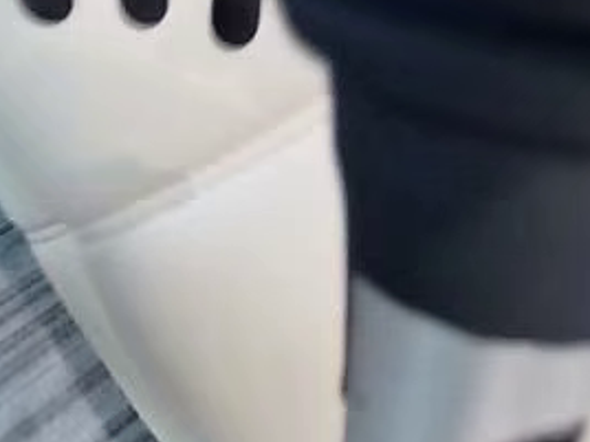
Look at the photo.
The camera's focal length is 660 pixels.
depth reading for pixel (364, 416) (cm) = 7
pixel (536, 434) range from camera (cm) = 6
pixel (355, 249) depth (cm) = 6
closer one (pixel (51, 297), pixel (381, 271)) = pixel (381, 271)
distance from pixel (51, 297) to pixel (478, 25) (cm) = 59
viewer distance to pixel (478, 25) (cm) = 5
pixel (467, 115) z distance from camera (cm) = 5
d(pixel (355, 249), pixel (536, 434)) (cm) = 2
